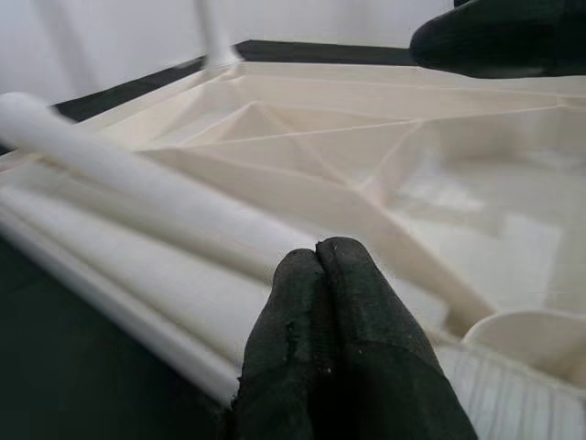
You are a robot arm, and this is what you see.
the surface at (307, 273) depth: 7.6 cm.
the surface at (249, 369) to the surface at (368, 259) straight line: 3.4 cm.
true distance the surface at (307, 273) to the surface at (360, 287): 1.2 cm.
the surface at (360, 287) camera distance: 6.9 cm.
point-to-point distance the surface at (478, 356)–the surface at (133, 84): 66.9 cm.
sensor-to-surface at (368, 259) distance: 8.0 cm.
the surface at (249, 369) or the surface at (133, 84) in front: The surface at (249, 369).
